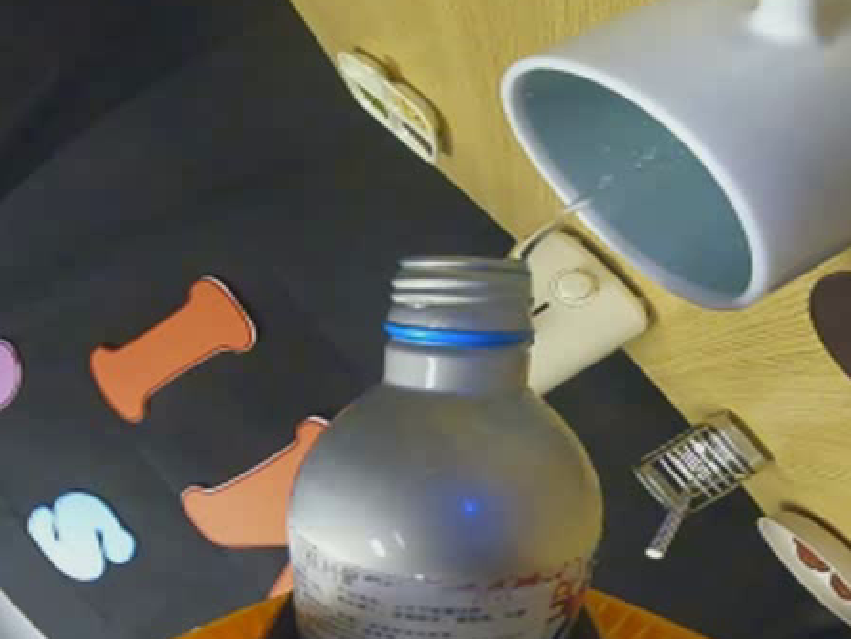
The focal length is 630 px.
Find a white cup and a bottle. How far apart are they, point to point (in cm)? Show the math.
White cup: at (800, 92), depth ≈ 7.8 cm
Bottle: at (442, 513), depth ≈ 9.9 cm
Gap across the image ≈ 9.9 cm
Depth gap = 9.9 - 7.8 = 2.1 cm
Straight-line distance = sqrt(gap across the image^2 + depth gap^2) = sqrt(9.9^2 + 2.1^2) = 10.1 cm
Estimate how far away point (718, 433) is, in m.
0.497
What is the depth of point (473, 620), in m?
0.100
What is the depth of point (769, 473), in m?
0.474
